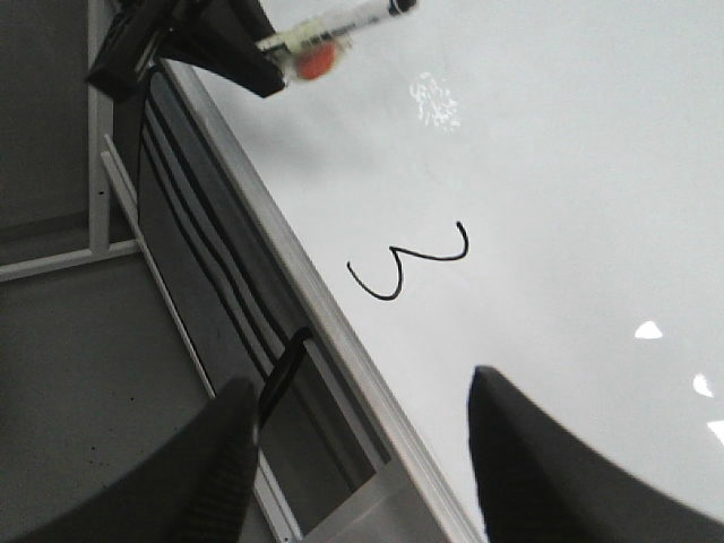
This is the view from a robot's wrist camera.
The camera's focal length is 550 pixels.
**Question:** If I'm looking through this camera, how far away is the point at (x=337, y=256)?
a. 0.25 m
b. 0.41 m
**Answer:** b

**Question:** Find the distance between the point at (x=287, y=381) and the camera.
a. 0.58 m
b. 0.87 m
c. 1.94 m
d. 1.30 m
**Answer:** a

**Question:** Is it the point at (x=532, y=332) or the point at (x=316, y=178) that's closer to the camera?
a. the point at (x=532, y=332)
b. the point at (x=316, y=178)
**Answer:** a

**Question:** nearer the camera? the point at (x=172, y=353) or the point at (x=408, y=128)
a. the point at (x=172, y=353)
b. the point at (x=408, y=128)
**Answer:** b

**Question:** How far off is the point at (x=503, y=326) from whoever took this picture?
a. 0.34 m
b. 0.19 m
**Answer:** a

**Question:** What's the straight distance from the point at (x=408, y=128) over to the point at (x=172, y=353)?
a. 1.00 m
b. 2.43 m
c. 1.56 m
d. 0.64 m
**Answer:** a

